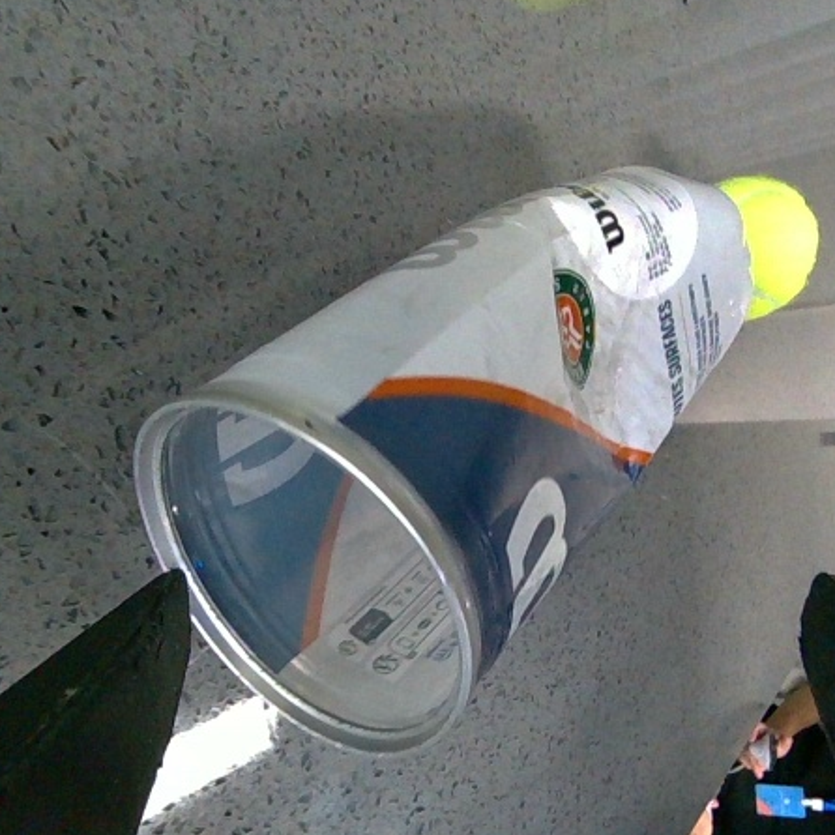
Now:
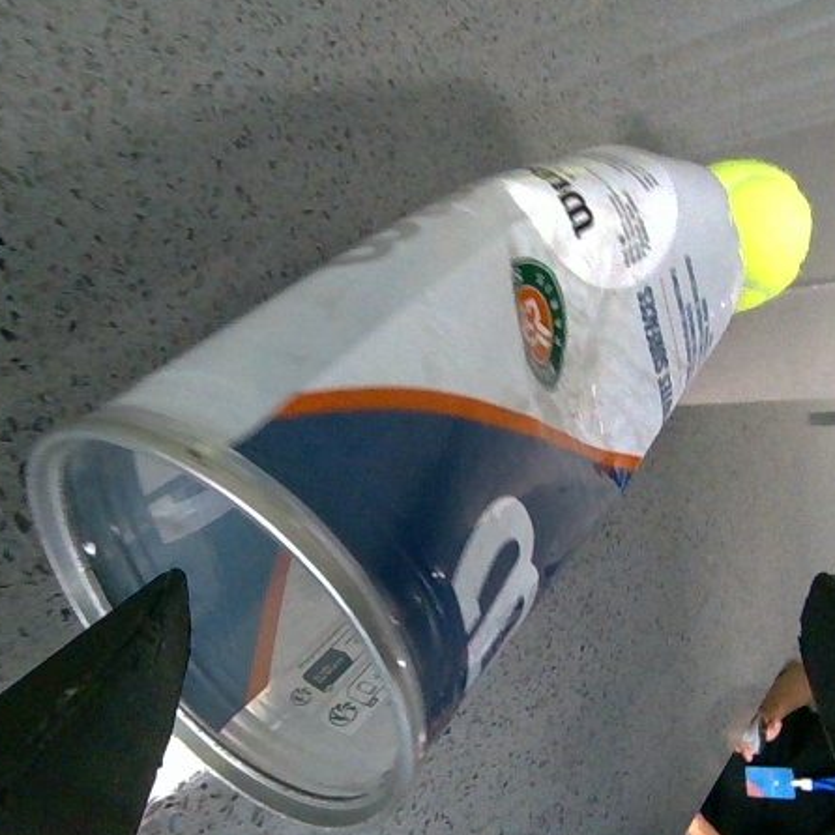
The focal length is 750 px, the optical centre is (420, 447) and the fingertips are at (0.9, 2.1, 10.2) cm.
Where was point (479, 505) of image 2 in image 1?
[527, 482]
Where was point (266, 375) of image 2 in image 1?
[359, 361]
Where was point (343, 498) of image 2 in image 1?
[425, 467]
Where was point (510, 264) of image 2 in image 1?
[552, 274]
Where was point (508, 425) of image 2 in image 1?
[548, 416]
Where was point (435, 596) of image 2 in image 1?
[493, 554]
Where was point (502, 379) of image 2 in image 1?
[545, 375]
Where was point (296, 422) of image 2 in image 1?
[387, 402]
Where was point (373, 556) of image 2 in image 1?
[449, 516]
